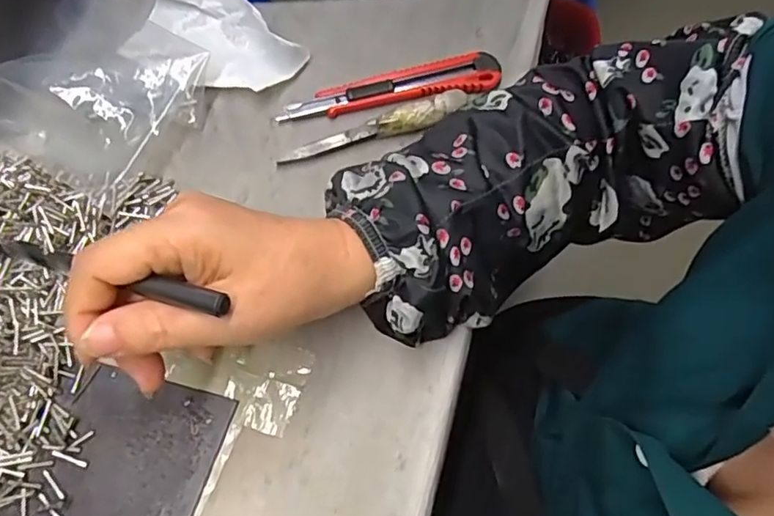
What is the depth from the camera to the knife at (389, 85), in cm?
36.1
